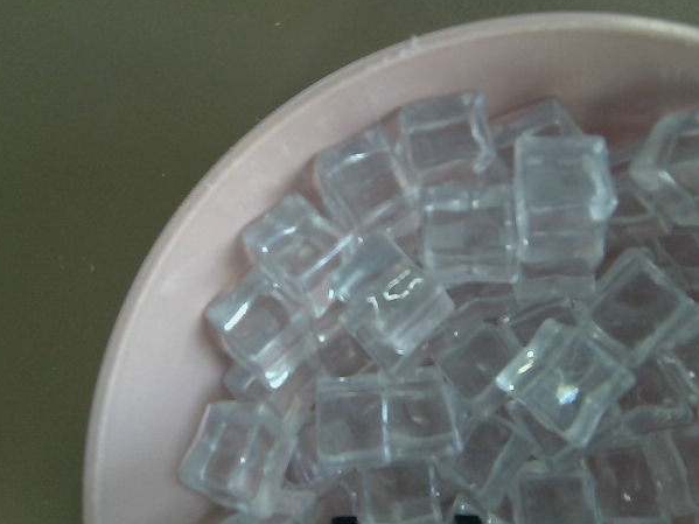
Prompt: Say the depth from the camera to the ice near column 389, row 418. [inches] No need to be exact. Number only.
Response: 6

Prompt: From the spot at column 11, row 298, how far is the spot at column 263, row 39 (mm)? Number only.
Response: 147

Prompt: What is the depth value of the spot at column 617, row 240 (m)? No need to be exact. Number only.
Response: 0.14

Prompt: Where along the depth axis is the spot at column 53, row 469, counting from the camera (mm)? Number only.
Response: 217

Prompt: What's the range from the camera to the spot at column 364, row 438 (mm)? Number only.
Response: 155

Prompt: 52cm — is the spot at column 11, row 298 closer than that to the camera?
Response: yes

